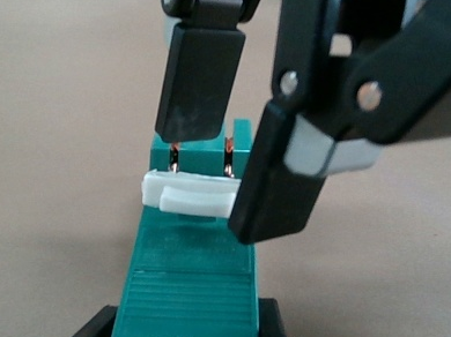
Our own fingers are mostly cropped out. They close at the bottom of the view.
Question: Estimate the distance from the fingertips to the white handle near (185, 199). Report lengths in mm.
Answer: 54 mm

